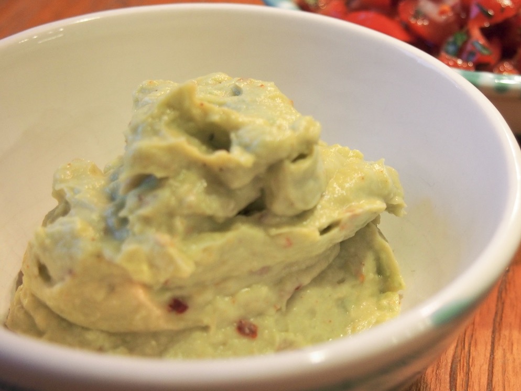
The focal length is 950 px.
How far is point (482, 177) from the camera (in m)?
0.194
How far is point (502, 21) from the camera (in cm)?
27.5
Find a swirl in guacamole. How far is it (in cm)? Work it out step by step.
Location: (213, 232)
Endpoints: (23, 263), (403, 202)
Apparent size = √((403 - 23)² + (263 - 202)²) = 385 px
Physical size ≈ 7.5 cm
Distance from the camera = focal length × physical size / apparent size = 950 × 7.5 / 385 = 18.5 cm
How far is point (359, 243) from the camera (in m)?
0.198
